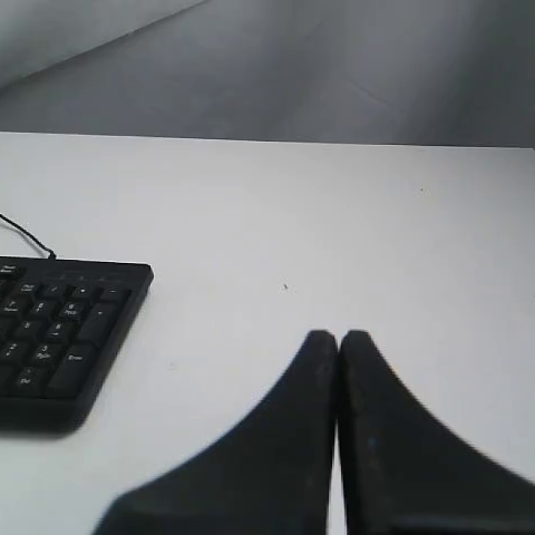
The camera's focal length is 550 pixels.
Q: Under 50 centimeters from my fingertips to the keyboard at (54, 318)?
A. Yes
B. No
A: A
